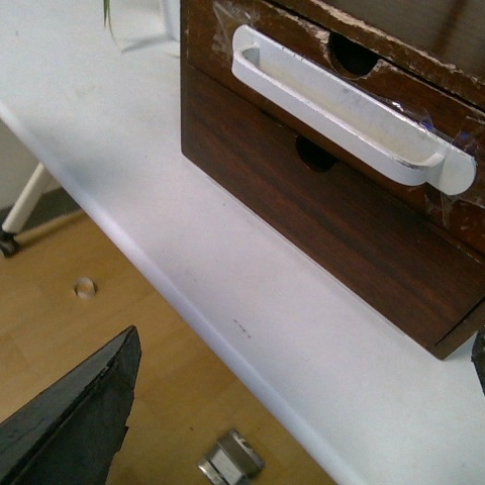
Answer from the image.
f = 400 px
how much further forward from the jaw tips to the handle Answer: 20.5 cm
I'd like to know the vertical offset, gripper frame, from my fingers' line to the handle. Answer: up 1.3 cm
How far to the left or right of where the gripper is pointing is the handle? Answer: right 4.6 cm
